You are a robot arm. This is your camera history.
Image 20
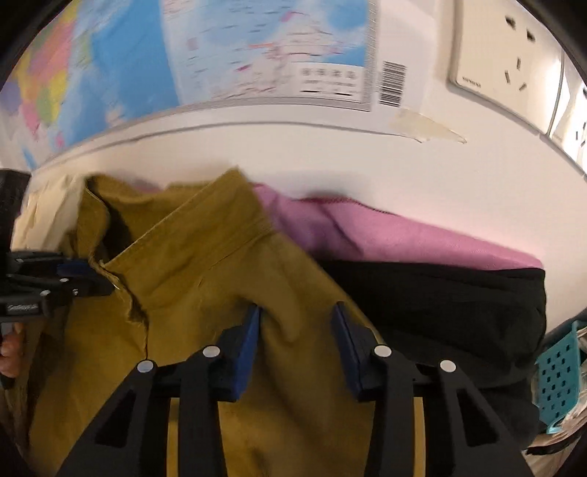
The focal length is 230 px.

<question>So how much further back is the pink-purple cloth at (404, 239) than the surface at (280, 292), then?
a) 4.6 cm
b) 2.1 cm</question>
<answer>b) 2.1 cm</answer>
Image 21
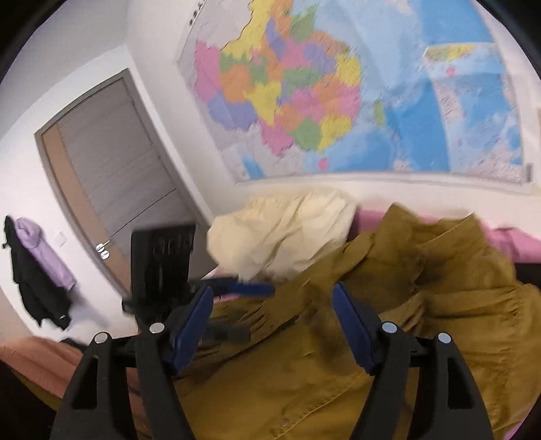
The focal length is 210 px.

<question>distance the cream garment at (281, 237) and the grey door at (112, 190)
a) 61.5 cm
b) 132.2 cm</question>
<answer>b) 132.2 cm</answer>
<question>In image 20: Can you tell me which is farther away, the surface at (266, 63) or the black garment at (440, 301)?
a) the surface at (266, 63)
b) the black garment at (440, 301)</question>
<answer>b) the black garment at (440, 301)</answer>
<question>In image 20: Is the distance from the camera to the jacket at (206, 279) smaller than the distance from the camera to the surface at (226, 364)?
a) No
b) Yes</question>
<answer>a) No</answer>
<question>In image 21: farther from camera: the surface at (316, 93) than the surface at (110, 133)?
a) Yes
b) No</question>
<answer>b) No</answer>
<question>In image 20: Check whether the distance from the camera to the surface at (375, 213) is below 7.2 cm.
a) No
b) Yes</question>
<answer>a) No</answer>
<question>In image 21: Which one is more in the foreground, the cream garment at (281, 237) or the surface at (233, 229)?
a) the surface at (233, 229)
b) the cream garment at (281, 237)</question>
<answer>b) the cream garment at (281, 237)</answer>
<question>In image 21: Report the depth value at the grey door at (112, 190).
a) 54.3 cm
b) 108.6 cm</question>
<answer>b) 108.6 cm</answer>
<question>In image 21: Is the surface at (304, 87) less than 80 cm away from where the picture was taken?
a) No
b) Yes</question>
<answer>b) Yes</answer>
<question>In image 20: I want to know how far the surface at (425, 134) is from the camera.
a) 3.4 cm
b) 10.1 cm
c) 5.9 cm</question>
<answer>b) 10.1 cm</answer>
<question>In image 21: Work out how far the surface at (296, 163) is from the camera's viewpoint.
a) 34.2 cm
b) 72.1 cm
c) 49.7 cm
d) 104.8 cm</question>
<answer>c) 49.7 cm</answer>
